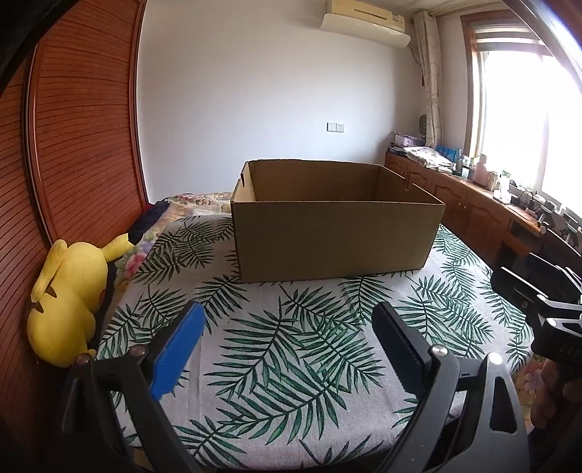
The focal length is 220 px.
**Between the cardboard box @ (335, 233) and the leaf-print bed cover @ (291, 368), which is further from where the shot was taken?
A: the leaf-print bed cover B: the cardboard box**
B

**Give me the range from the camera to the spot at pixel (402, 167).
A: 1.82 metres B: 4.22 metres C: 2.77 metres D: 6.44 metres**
A

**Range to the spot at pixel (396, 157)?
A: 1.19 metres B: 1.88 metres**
B

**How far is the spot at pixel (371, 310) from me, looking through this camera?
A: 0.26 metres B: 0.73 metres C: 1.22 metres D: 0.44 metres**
A

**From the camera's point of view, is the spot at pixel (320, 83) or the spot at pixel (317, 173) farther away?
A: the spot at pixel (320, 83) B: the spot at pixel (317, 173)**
A

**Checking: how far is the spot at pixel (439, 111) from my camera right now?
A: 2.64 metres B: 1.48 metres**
B

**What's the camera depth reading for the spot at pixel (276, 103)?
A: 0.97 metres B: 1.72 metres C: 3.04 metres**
B

